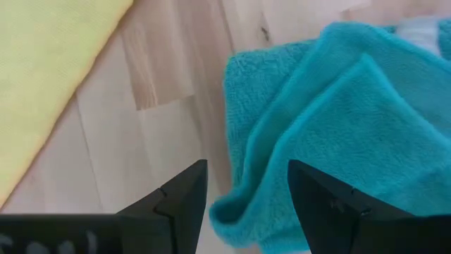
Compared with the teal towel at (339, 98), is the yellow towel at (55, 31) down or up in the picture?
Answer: Up.
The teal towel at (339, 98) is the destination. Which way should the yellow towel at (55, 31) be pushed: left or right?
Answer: Right.
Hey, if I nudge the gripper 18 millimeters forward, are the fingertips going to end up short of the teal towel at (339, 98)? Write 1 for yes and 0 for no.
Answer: 1
